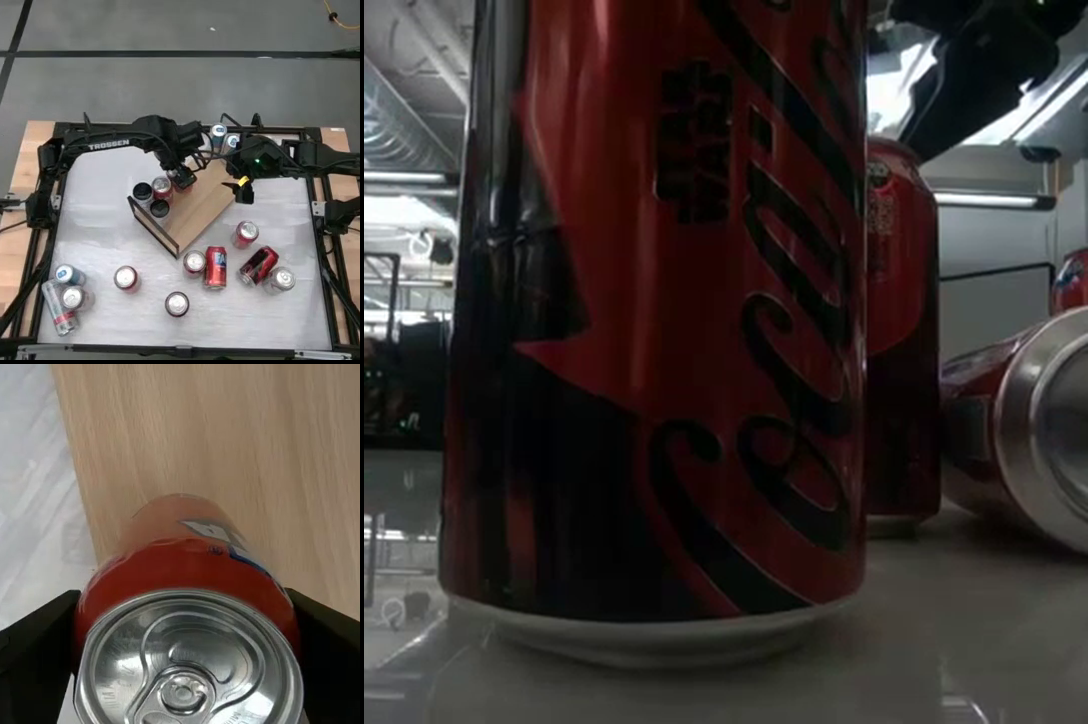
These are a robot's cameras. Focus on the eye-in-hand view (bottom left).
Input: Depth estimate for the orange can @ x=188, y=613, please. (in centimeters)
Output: 7.6
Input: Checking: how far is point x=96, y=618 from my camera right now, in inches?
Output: 3.1
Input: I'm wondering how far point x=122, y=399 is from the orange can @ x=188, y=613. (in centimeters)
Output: 15.3
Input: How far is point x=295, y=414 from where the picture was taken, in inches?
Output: 8.2
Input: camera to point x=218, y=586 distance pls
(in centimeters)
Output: 7.8
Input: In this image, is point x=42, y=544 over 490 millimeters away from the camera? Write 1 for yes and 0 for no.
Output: 0
